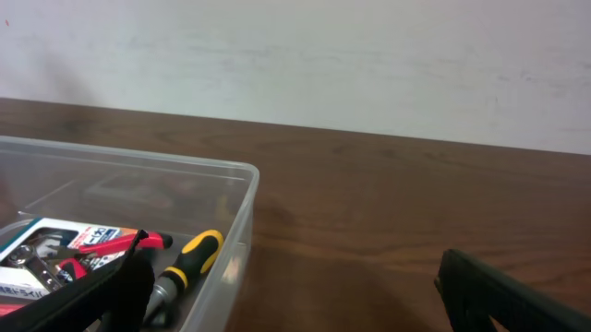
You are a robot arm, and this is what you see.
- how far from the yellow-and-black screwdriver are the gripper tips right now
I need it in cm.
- That's about 21 centimeters.
